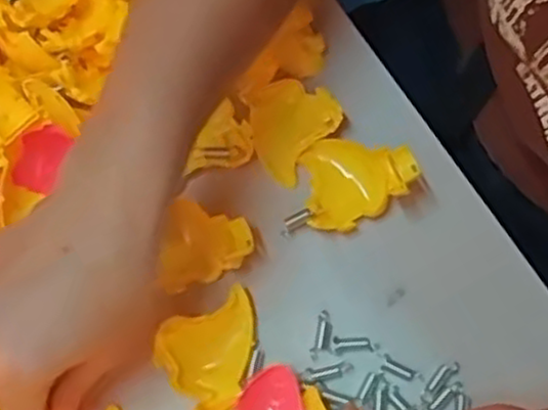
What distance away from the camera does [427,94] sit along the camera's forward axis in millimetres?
497

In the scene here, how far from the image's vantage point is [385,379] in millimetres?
398

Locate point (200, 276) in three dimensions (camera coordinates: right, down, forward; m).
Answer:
(-0.041, 0.041, 0.416)

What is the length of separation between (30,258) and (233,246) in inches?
5.15

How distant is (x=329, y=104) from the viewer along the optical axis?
1.435 ft

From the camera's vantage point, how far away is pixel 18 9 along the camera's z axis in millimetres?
422

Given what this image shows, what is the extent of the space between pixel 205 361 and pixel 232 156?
0.118 metres

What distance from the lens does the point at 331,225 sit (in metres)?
0.420

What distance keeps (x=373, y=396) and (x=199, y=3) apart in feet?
0.723

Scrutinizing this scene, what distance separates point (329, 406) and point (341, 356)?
2.8 cm

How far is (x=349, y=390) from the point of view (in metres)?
0.397

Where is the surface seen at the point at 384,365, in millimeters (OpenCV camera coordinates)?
(61, 88, 401)

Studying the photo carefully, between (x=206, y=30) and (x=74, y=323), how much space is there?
0.485ft

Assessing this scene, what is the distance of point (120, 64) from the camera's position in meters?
0.345

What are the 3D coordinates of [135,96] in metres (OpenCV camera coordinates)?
(-0.061, -0.048, 0.334)

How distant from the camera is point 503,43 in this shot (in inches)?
14.45

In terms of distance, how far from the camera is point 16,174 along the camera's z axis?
40.1cm

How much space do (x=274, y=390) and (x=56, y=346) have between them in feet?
0.425
